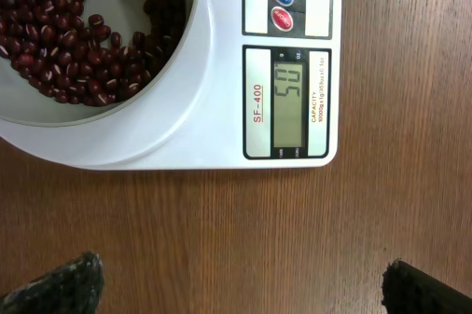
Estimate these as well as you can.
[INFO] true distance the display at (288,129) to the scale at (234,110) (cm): 3.6
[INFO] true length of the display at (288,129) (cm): 5.2
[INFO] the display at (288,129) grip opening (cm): 1.9
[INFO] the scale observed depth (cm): 18.3
